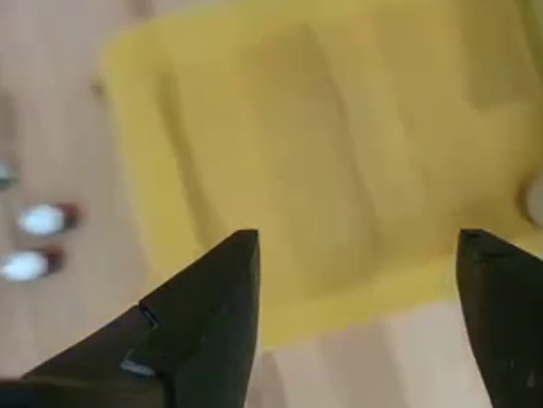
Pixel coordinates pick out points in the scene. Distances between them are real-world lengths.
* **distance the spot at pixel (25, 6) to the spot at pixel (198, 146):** 15.5 cm
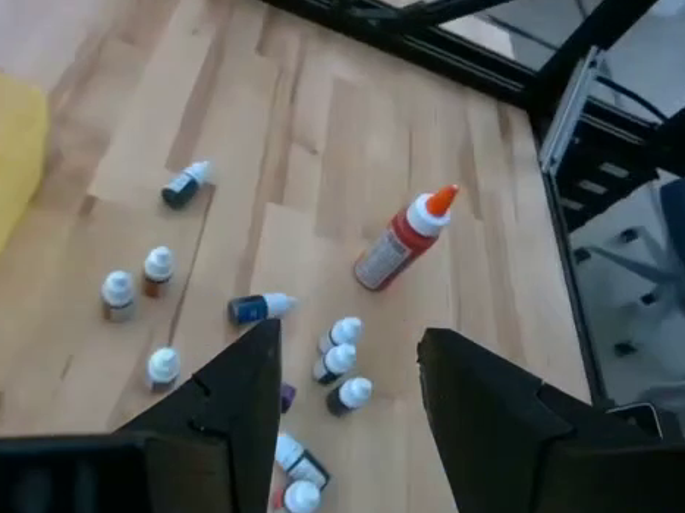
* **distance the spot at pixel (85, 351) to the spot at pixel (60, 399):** 3.1 cm
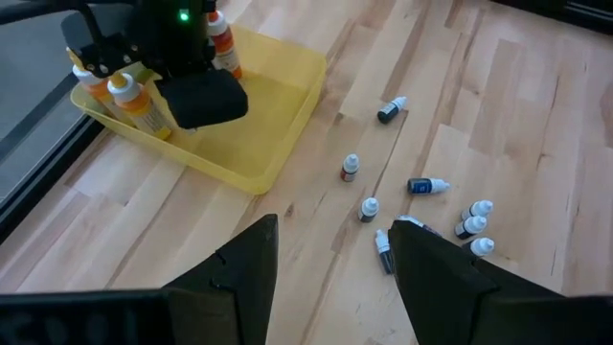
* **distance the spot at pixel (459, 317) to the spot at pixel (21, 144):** 188.7 cm
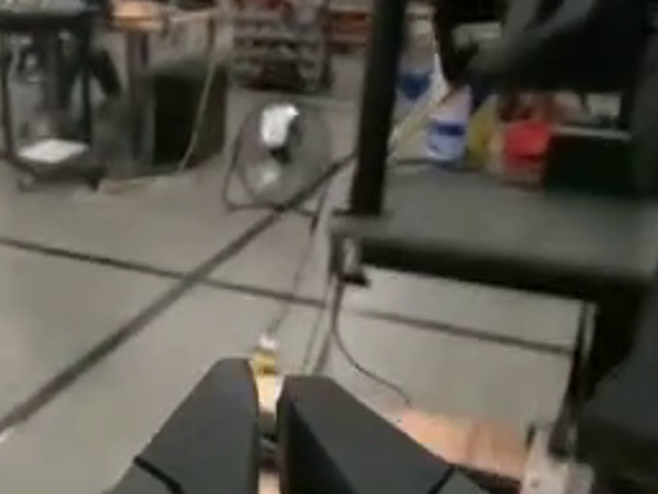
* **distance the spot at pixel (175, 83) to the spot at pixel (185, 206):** 85.7 cm
